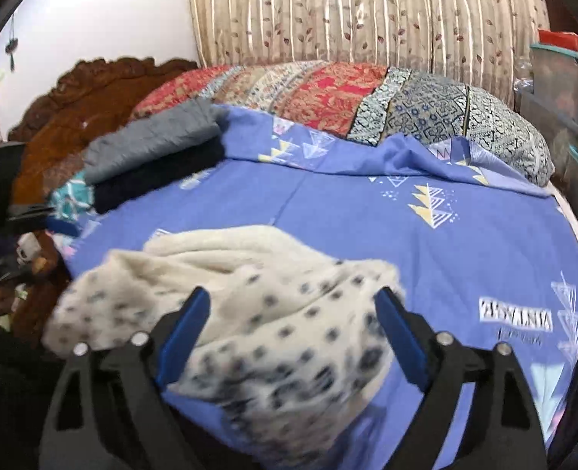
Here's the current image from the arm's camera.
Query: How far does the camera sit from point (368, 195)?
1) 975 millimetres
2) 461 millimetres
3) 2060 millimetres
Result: 2) 461 millimetres
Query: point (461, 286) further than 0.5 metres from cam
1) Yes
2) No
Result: 2) No
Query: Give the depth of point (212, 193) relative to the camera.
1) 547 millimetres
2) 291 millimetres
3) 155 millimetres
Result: 1) 547 millimetres
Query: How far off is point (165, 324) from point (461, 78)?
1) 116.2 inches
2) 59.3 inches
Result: 2) 59.3 inches
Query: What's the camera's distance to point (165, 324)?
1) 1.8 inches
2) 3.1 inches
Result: 2) 3.1 inches
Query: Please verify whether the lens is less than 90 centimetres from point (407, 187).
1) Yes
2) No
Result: 1) Yes
